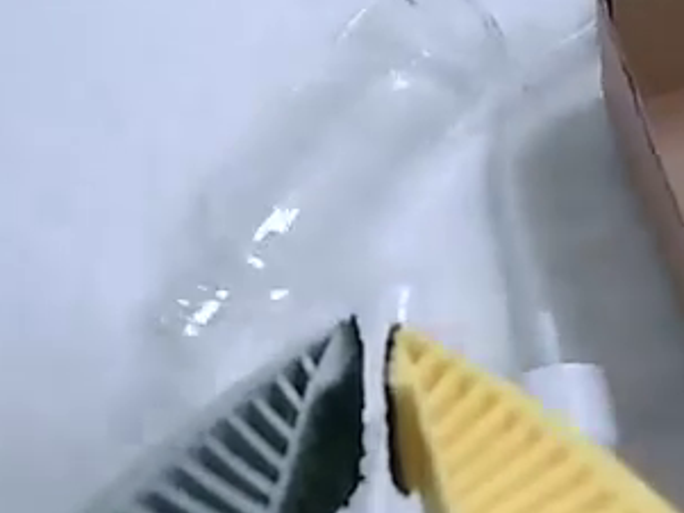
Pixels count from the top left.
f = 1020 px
**Could you estimate how far point (x=55, y=337) is from the camera?**
About 0.287 m from the camera.

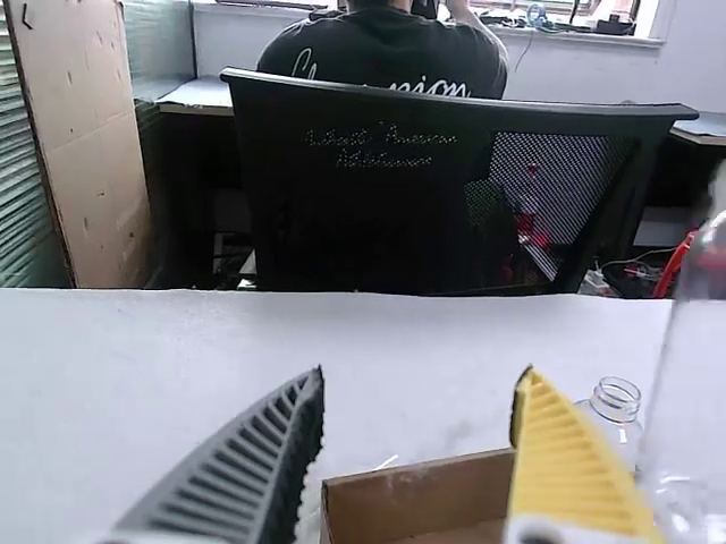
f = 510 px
**Could you estimate how far the black office chair at (x=454, y=183) is from the camera?**
About 0.574 m from the camera.

